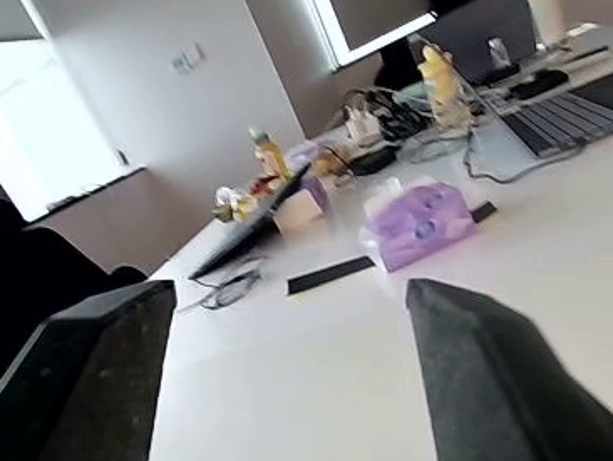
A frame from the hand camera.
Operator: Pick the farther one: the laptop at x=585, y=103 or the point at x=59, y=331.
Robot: the laptop at x=585, y=103
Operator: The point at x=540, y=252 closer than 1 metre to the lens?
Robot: yes
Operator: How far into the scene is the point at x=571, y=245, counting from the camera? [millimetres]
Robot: ~479 millimetres
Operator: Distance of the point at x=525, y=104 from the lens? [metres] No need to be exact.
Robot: ~1.03 metres
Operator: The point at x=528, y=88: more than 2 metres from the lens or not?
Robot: no
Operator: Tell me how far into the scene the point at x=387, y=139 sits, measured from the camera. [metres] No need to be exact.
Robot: ~1.28 metres
